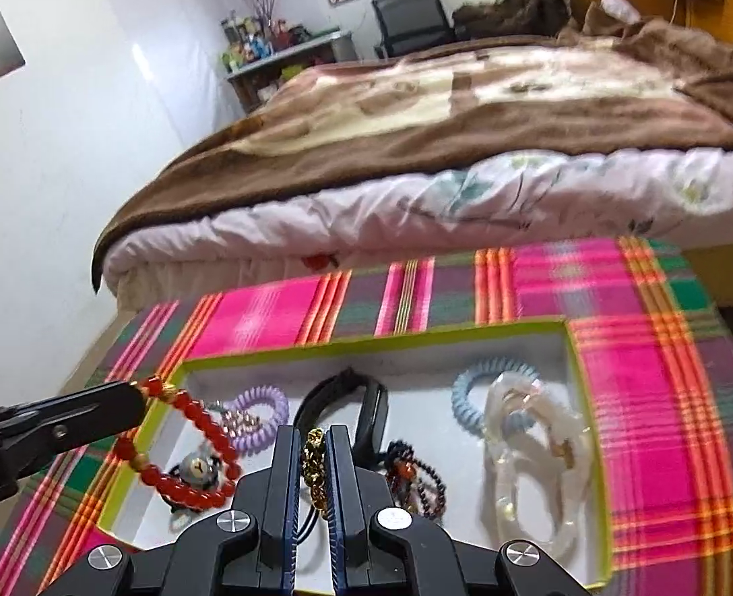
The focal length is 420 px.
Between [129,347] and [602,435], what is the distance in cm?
44.7

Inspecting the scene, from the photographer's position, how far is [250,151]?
34.90 inches

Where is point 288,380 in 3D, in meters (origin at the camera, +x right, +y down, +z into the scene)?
(-0.054, 0.057, 0.282)

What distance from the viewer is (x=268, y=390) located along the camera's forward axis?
281 millimetres

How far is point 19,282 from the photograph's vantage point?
3.406 feet

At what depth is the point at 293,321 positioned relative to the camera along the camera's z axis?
352 millimetres

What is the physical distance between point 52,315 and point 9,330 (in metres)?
0.187

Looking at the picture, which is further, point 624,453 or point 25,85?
point 25,85

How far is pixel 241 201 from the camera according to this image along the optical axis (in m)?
0.733

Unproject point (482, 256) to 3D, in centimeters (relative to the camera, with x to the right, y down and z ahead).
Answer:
(9.9, -3.6, 34.6)

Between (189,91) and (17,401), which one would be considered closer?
(17,401)

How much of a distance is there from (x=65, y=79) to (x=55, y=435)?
1.822 meters

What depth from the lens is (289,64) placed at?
2324 mm

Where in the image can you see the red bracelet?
(183, 444)

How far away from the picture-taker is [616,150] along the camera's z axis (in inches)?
21.98

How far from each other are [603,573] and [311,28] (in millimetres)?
2982

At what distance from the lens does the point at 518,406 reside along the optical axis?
182mm

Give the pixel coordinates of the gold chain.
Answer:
(315,469)

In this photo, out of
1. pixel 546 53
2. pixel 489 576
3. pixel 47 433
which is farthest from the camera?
pixel 546 53
